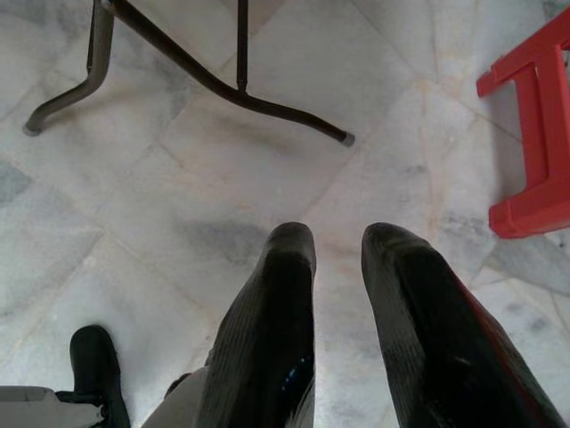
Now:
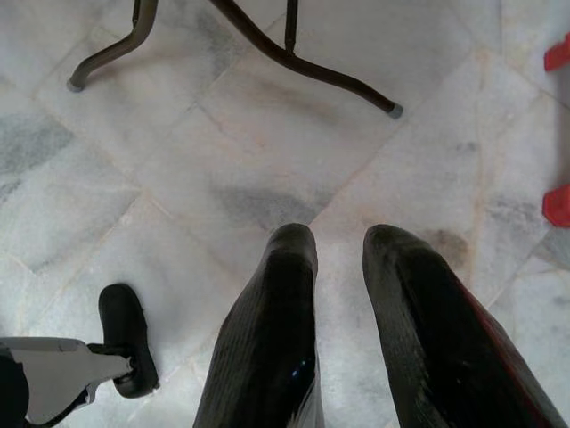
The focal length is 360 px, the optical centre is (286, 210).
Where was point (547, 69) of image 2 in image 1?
[480, 95]
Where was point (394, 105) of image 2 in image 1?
[346, 134]
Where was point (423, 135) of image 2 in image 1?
[375, 160]
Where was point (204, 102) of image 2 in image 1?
[164, 140]
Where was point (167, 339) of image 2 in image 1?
[138, 382]
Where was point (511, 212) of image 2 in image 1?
[462, 227]
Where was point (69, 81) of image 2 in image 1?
[26, 126]
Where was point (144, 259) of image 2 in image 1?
[110, 301]
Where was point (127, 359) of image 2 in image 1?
[99, 408]
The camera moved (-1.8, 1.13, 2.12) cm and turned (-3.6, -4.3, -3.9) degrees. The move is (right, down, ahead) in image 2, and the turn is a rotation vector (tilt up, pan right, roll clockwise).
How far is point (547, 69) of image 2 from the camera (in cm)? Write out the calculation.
Match in image 1: (480, 95)
Lens distortion: small
With the camera's turn undone = (480, 95) rotated by (3.6, 4.3, 3.9) degrees = (530, 79)
Parallax in x = 530 - 547 = -17 px
Pixels from centre = 530 - 286 = 244 px
Depth = (focal length * move right - pixels from centre * move ahead) / parallax = (360 * (-1.8) - 244 * 2.12) / (-17) = (-648 - 517.28) / (-17) = -1165.28 / (-17) = 68.5 cm
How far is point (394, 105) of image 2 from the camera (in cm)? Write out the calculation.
Match in image 1: (346, 134)
Lens distortion: small
With the camera's turn undone = (346, 134) rotated by (3.6, 4.3, 3.9) degrees = (381, 114)
Parallax in x = 381 - 394 = -13 px
Pixels from centre = 381 - 286 = 95 px
Depth = (focal length * move right - pixels from centre * move ahead) / parallax = (360 * (-1.8) - 95 * 2.12) / (-13) = (-648 - 201.4) / (-13) = -849.4 / (-13) = 65.3 cm
